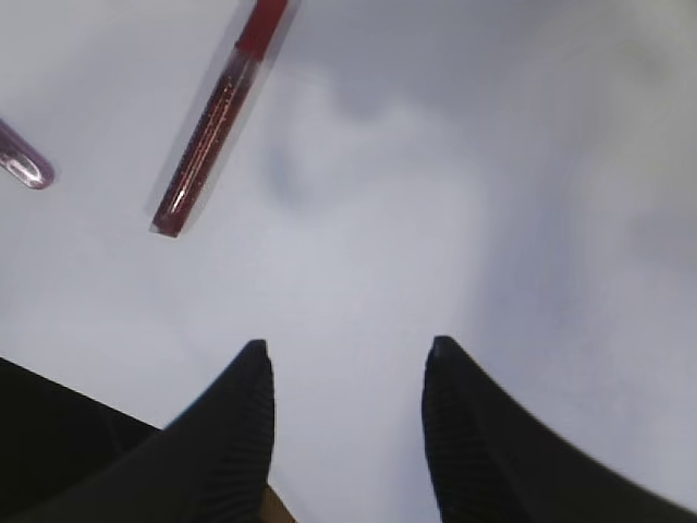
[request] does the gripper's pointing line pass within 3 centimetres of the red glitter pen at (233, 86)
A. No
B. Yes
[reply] A. No
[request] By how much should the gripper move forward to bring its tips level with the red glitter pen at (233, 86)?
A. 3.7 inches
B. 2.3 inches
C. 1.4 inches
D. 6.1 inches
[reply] D. 6.1 inches
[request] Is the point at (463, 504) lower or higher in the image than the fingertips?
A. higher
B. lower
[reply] B. lower
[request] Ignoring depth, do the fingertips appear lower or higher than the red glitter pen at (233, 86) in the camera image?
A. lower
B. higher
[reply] A. lower
